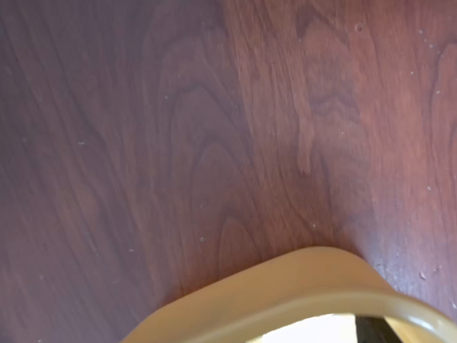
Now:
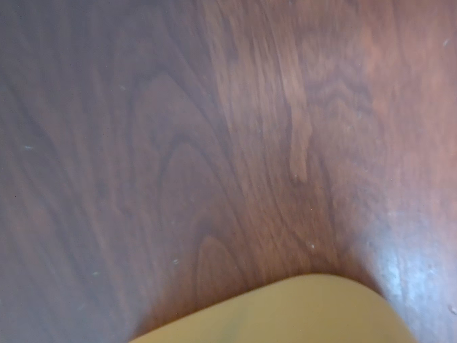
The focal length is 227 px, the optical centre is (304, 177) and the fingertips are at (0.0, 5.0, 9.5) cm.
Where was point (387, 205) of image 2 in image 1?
[371, 193]
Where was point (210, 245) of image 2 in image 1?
[232, 225]
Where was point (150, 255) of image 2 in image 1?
[180, 234]
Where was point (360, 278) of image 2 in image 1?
[351, 250]
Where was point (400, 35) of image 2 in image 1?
[380, 67]
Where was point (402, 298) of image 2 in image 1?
[383, 267]
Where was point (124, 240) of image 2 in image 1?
[159, 221]
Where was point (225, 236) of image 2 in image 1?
[244, 218]
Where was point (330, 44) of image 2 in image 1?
[329, 71]
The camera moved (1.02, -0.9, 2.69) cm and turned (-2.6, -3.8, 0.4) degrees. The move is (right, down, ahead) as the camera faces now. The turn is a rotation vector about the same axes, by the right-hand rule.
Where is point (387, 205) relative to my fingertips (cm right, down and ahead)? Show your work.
Same point in image 1: (371, 193)
Lens distortion: small
Without the rotation = (371, 193) rotated by (2.6, 3.8, -0.4) degrees = (388, 182)
Disparity in y = 182 − 205 = -23 px
Pixels from centre = 182 − 177 = 5 px
Depth = (focal length × move down − pixels from centre × move ahead) / disparity = (227 × (-0.9) − 5 × 2.69) / (-23) = (-204.3 − 13.45) / (-23) = -217.75 / (-23) = 9.5 cm
Right of the camera = (x − centre x) × depth / focal length = (387 − 304) × 9.5 / 227 = 3.5 cm
Down from the camera = (y − centre y) × depth / focal length = (205 − 177) × 9.5 / 227 = 1.2 cm
From the fingertips = (right, down, depth) − fingertips = (3.5, 1.2, 9.5) − (0.0, 5.0, 9.5) = (3.5, -3.8, 0.0) cm
Between the fingers? no
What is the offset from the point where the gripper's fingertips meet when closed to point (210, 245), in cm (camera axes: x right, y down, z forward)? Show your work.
Same point in image 1: (232, 225)
Lens distortion: small
Without the rotation = (232, 225) rotated by (2.6, 3.8, -0.4) degrees = (249, 214)
Disparity in x = 249 − 210 = 39 px
Pixels from centre = 249 − 304 = -55 px
Depth = (focal length × move right − pixels from centre × move ahead) / disparity = (227 × 1.02 − (-55) × 2.69) / 39 = (231.54 − (-147.95)) / 39 = 379.49 / 39 = 9.7 cm
Right of the camera ≈ -4.0 cm
Down from the camera ≈ 2.7 cm
From the fingertips = (right, down, depth) − fingertips = (-4.0, 2.7, 9.7) − (0.0, 5.0, 9.5) = (-4.0, -2.3, 0.2) cm
Between the fingers? no
